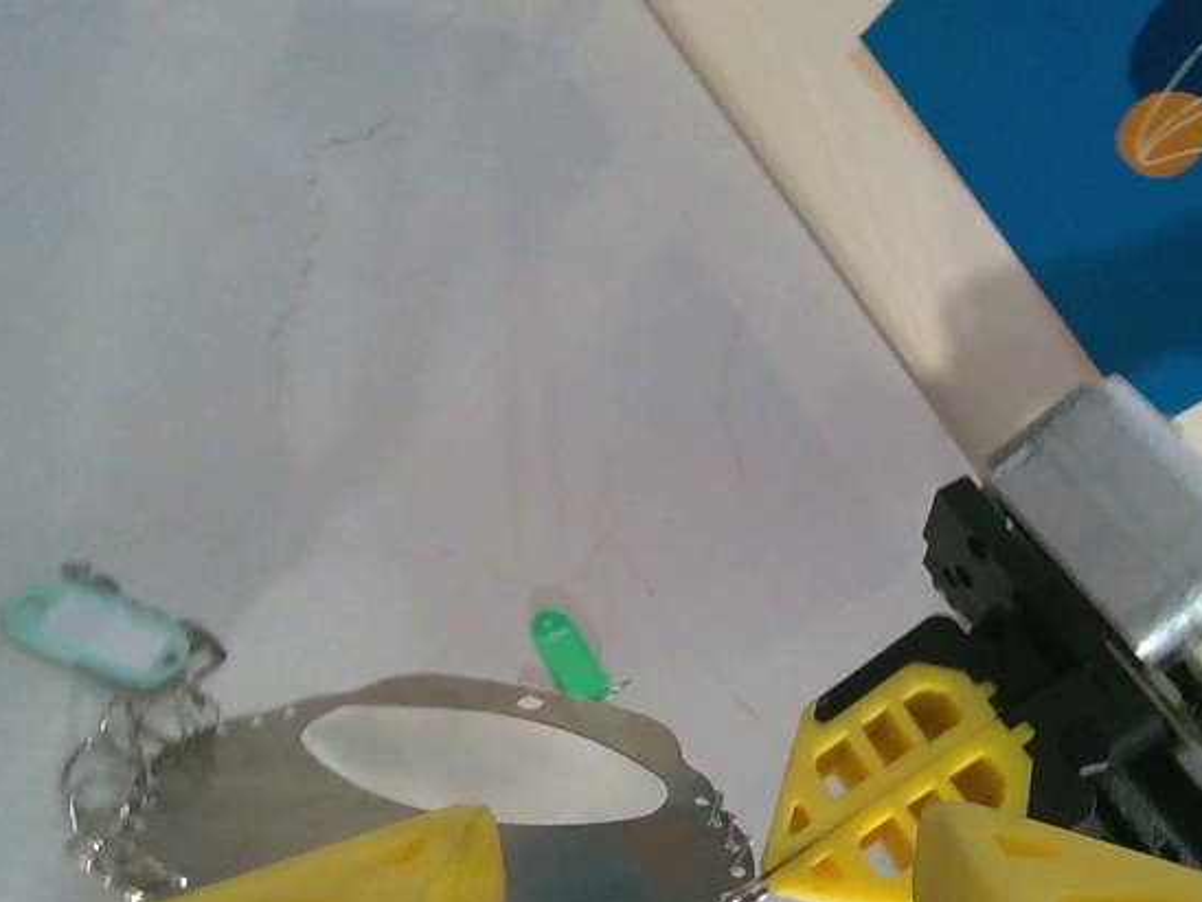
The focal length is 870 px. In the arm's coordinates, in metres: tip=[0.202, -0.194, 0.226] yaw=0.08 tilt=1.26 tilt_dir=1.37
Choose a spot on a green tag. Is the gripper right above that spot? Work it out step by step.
Green tag: pixel (569, 652)
Going straight down, the gripper lands: below the image
Error right in the image ≈ 0.095 m
Error up in the image ≈ 0.163 m
Image right, in the arm's axes = (cos(yaw), sin(yaw)) = (cos(0.08), sin(0.08)) = (0.997, 0.080)
Image up, in the arm's axes = (-sin(yaw), cos(yaw)) = (-0.080, 0.997)
Move = error right × image right + error up × image up = 0.095 × (0.997, 0.080) + 0.163 × (-0.080, 0.997) = (0.082, 0.170) m
Goal = tip + move = (0.202, -0.194) + (0.082, 0.170) = (0.284, -0.024) m
Distance to move = √(0.082² + 0.170²) = 0.189 m
Lined up (within 0.02 m)? 0.189 ≥ 0.02, so no
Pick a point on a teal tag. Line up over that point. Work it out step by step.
Teal tag: pixel (80, 626)
Going straight down, the gripper lands: below the image
Error right in the image ≈ -0.070 m
Error up in the image ≈ 0.109 m
Image right, in the arm's axes = (cos(yaw), sin(yaw)) = (cos(0.08), sin(0.08)) = (0.997, 0.080)
Image up, in the arm's axes = (-sin(yaw), cos(yaw)) = (-0.080, 0.997)
Move = error right × image right + error up × image up = -0.070 × (0.997, 0.080) + 0.109 × (-0.080, 0.997) = (-0.079, 0.103) m
Goal = tip + move = (0.202, -0.194) + (-0.079, 0.103) = (0.123, -0.091) m
Distance to move = √((-0.079)² + 0.103²) = 0.130 m
Lined up before the move (within 0.02 m)? 0.130 ≥ 0.02, so no
